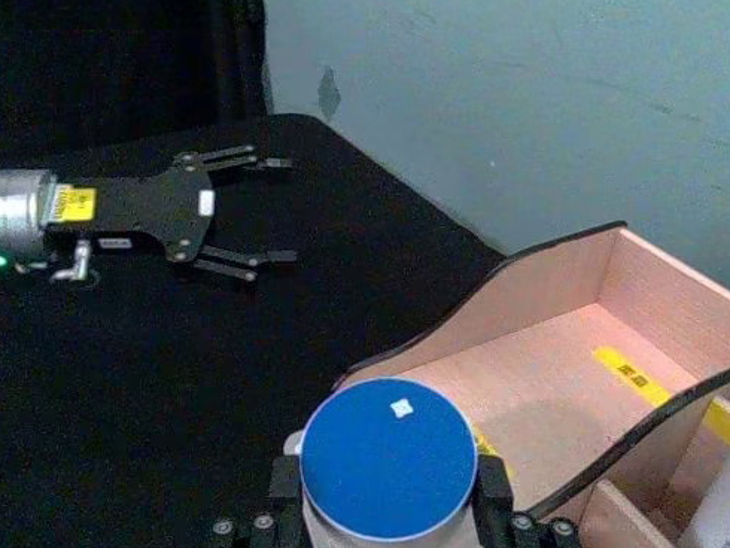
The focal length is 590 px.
Tell me the distance between the camera and pixel (137, 286).
a: 24.2 cm b: 51.9 cm
-> b
I'm wondering how far pixel (407, 197) is from pixel (315, 265).
a: 16.4 cm b: 7.5 cm c: 3.4 cm d: 35.8 cm
-> a
Distance of pixel (365, 408) from the lens?
a: 15.7 cm b: 10.5 cm c: 35.4 cm d: 23.6 cm
-> a
Could you work out the distance between pixel (137, 286) and pixel (282, 127)?
a: 81.4 cm b: 172.3 cm c: 364.6 cm d: 38.5 cm
-> d
At what distance from the camera does pixel (315, 265) appear?
a: 54.8 cm b: 25.1 cm
-> a
How far does the camera sit from pixel (577, 495)?
a: 48.5 cm b: 100.5 cm c: 23.4 cm
-> c
